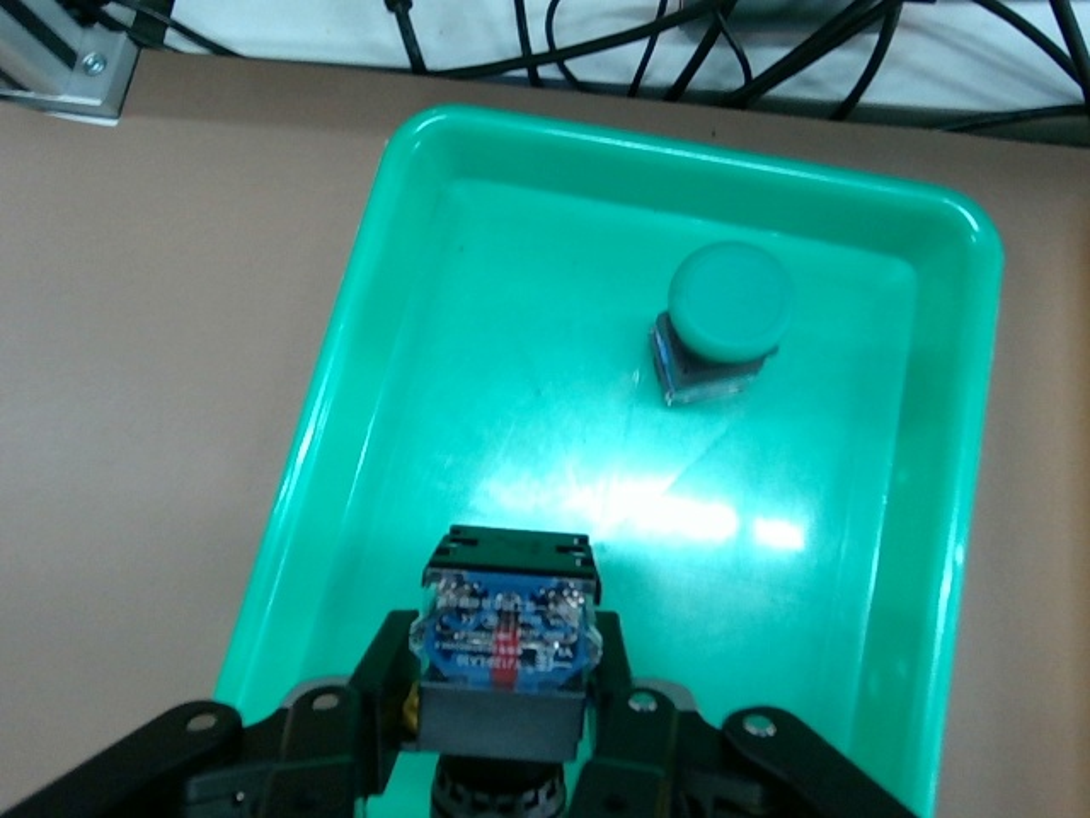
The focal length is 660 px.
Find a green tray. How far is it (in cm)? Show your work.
Location: (777, 527)
Edge pixels: (306, 406), (971, 499)
Size in the image = sqrt((971 - 306)^2 + (499 - 406)^2) = 671 px
Real size ≈ 25.1 cm
Depth = focal length * real size / size in the image = 660 * 25.1 / 671 = 24.7 cm
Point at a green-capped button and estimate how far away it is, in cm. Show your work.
Location: (733, 293)
Edge pixels: (668, 302), (791, 302)
Size in the image = 791 - 668 = 123 px
Real size ≈ 3.7 cm
Depth = focal length * real size / size in the image = 660 * 3.7 / 123 = 19.9 cm
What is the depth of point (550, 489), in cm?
27.1
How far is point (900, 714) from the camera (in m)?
0.23
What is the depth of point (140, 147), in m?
0.32
